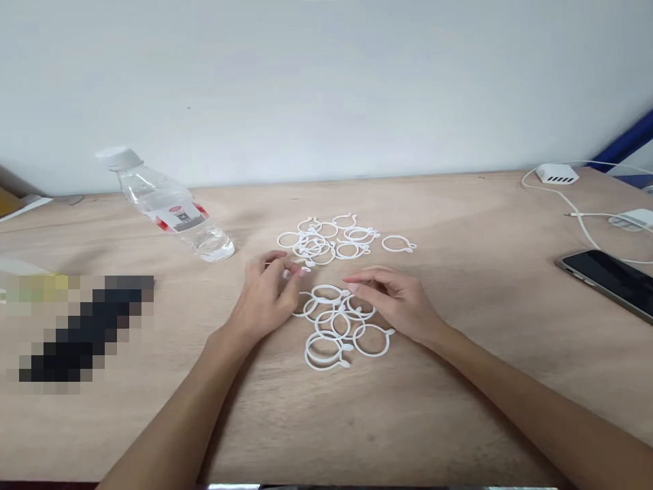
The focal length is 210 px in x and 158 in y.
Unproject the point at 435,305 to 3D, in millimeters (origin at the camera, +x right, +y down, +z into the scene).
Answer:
(148, 108, 293)

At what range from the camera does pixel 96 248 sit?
40.7 centimetres

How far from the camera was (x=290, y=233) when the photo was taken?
15.57 inches

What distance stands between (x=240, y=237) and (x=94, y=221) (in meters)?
0.368

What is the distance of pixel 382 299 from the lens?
22.4 cm

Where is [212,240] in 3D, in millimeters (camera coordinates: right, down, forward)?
(-193, -9, 349)

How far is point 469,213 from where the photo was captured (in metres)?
0.414

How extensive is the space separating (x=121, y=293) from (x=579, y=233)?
756 mm

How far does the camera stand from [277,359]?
0.817 ft

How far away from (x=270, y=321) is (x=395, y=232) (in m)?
0.280

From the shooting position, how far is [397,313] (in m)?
0.215

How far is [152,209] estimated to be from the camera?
23.8 cm

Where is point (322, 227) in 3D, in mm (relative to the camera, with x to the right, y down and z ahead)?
(-7, -44, 403)

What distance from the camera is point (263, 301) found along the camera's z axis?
0.233m

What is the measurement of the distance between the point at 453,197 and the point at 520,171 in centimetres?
25.9

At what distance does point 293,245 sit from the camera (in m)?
0.370

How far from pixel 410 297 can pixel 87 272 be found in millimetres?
540
